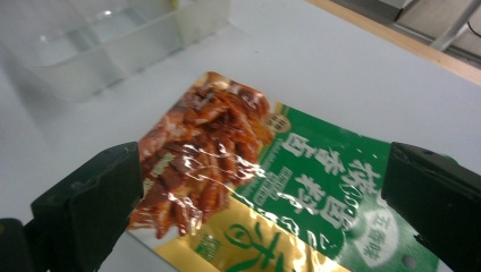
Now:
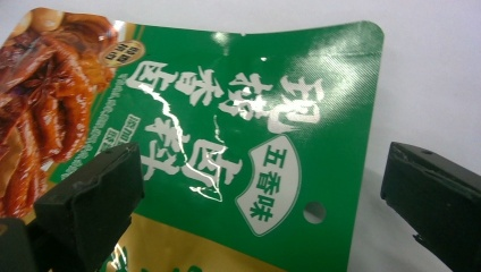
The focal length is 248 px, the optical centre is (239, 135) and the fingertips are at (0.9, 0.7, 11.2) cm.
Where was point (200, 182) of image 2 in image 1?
[331, 224]
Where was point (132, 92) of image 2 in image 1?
[286, 152]
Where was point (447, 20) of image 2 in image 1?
out of view
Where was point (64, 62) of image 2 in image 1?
[236, 117]
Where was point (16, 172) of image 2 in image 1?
[207, 184]
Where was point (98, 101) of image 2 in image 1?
[263, 152]
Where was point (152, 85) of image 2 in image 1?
[300, 152]
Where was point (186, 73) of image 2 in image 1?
[322, 150]
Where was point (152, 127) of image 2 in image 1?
[300, 179]
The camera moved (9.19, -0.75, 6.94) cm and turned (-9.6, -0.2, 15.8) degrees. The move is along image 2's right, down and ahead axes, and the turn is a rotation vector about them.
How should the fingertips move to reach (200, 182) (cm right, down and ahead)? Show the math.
In image 1: (331, 224)
Lens distortion: small
Corrected for the turn = (331, 224) rotated by (9.6, 0.2, -15.8) degrees = (343, 153)
Disparity in x = 343 - 200 = 143 px
Pixels from centre = 343 - 239 = 104 px
Depth = (focal length × move right - pixels from centre × move ahead) / disparity = (248 × 9.19 - 104 × 6.94) / 143 = (2279.12 - 721.76) / 143 = 1557.36 / 143 = 10.9 cm
Right of the camera = (x - centre x) × depth / focal length = (200 - 239) × 10.9 / 248 = -1.7 cm
Down from the camera = (y - centre y) × depth / focal length = (182 - 135) × 10.9 / 248 = 2.1 cm
Offset = (right, down, depth) - fingertips = (-1.7, 2.1, 10.9) - (0.9, 0.7, 11.2) = (-2.6, 1.4, -0.3) cm
Between the fingers? maybe
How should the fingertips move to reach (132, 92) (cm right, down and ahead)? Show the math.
In image 1: (286, 152)
Lens distortion: small
Corrected for the turn = (286, 152) rotated by (9.6, 0.2, -15.8) degrees = (284, 97)
Disparity in x = 284 - 132 = 152 px
Pixels from centre = 284 - 239 = 45 px
Depth = (focal length × move right - pixels from centre × move ahead) / disparity = (248 × 9.19 - 45 × 6.94) / 152 = (2279.12 - 312.3) / 152 = 1966.82 / 152 = 12.9 cm
Right of the camera = (x - centre x) × depth / focal length = (132 - 239) × 12.9 / 248 = -5.6 cm
Down from the camera = (y - centre y) × depth / focal length = (92 - 135) × 12.9 / 248 = -2.2 cm
Offset = (right, down, depth) - fingertips = (-5.6, -2.2, 12.9) - (0.9, 0.7, 11.2) = (-6.5, -2.9, 1.7) cm
Between the fingers? no
